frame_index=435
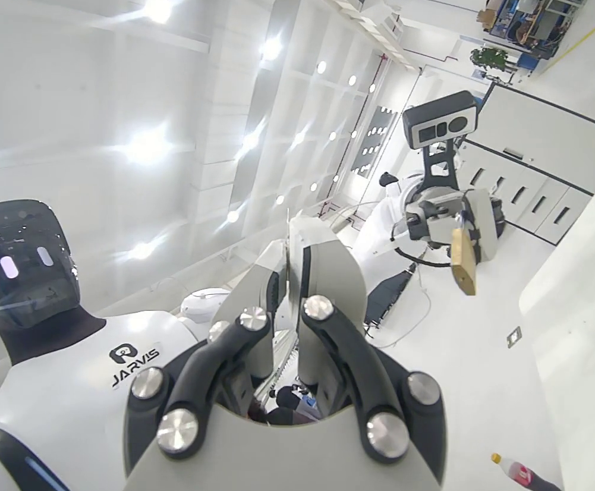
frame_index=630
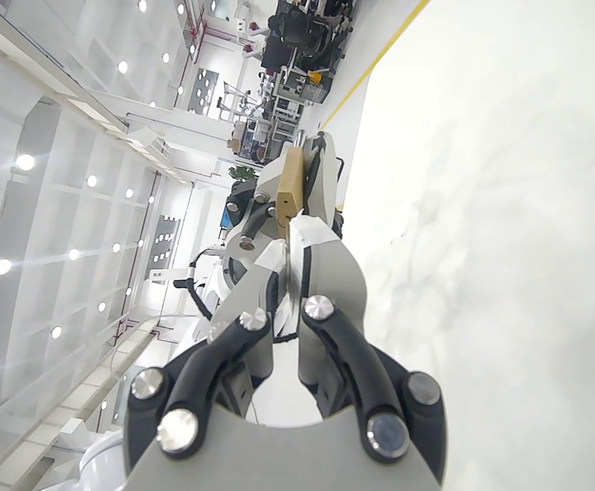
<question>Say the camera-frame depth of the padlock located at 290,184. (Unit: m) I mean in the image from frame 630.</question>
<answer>0.14</answer>
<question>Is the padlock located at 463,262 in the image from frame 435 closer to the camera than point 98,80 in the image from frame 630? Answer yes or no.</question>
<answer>yes</answer>
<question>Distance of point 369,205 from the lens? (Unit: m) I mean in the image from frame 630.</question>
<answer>0.46</answer>
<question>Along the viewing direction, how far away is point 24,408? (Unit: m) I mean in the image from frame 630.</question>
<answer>3.50</answer>
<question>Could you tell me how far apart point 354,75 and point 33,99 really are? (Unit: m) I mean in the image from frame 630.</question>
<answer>3.69</answer>
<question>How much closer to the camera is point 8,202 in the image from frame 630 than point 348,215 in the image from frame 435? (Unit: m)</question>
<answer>3.82</answer>
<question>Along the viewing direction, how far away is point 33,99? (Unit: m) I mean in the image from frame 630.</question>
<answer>2.83</answer>
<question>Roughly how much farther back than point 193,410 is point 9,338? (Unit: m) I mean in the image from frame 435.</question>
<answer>0.34</answer>
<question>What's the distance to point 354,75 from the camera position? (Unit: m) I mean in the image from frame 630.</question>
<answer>3.13</answer>
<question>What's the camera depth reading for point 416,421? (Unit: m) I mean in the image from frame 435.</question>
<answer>0.07</answer>
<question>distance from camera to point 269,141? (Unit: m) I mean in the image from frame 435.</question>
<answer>4.62</answer>
